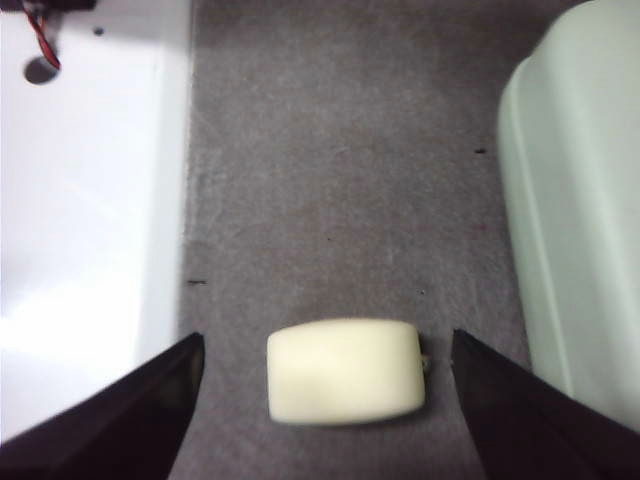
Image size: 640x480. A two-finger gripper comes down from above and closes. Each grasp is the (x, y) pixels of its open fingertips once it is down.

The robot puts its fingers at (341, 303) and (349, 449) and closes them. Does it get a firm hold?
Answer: Yes

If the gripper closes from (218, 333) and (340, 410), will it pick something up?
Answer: No

